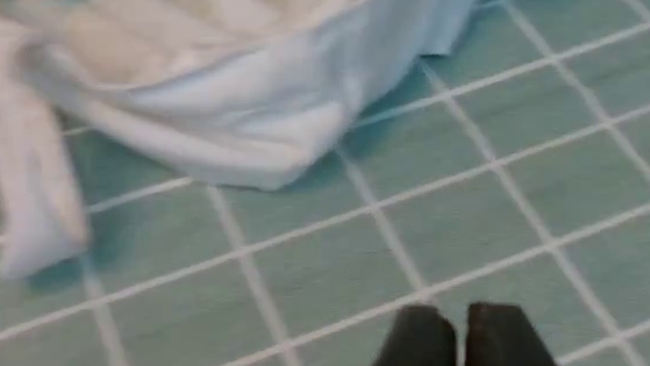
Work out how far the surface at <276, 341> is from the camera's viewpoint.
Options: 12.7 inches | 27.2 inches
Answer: 12.7 inches
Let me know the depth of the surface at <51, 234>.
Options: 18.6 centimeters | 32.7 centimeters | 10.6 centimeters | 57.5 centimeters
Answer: 32.7 centimeters
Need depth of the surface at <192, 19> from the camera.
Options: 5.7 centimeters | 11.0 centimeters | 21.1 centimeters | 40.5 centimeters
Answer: 40.5 centimeters
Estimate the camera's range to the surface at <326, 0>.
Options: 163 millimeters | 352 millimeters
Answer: 352 millimeters
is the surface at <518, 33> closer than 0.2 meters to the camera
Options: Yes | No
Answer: No
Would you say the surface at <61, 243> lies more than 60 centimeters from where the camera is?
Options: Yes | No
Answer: No
